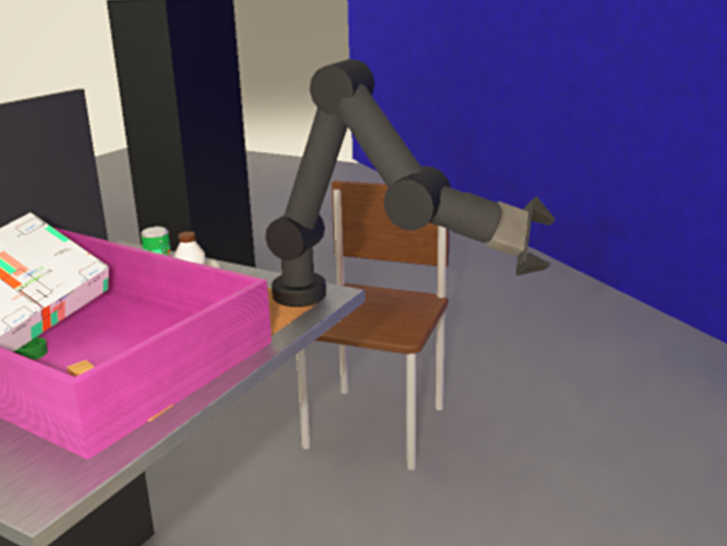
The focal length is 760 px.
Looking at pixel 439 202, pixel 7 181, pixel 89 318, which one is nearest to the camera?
pixel 439 202

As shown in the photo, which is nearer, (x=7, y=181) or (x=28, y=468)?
(x=28, y=468)

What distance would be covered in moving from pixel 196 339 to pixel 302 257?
0.342m

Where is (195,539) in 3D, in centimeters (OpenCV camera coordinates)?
(-49.5, 78.5, 223.4)

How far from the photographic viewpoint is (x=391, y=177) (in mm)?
1214

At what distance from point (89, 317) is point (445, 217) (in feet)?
2.367

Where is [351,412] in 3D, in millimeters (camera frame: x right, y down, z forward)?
(-44, 521, 2848)

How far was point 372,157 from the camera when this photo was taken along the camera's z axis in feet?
4.073

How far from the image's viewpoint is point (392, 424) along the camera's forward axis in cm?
276.7

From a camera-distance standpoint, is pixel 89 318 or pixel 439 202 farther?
pixel 89 318

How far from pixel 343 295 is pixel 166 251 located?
366mm

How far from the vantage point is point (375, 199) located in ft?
8.643

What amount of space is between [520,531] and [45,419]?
5.206ft

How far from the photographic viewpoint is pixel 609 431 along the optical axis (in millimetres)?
2701

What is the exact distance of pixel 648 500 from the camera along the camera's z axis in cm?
236.1

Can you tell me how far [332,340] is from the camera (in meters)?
2.427

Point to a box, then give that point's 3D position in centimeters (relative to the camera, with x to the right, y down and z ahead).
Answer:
(8, 284), at (-62.0, 2.0, 131.6)

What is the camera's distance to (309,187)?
4.541 feet
